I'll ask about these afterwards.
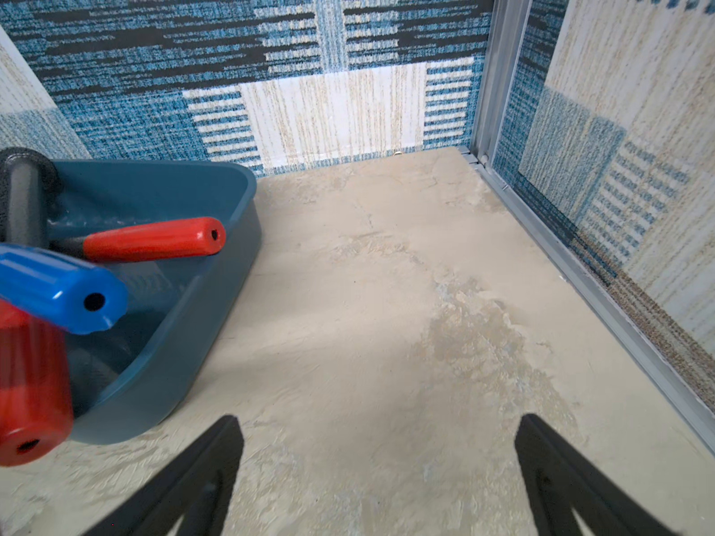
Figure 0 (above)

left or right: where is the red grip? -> Left.
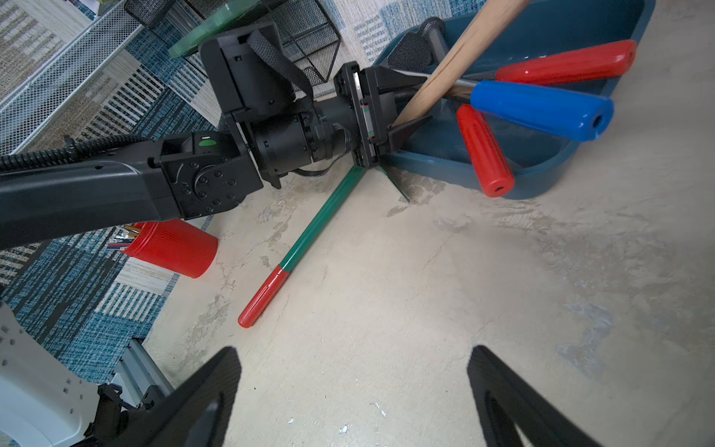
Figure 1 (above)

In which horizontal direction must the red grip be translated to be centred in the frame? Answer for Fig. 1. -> Left.
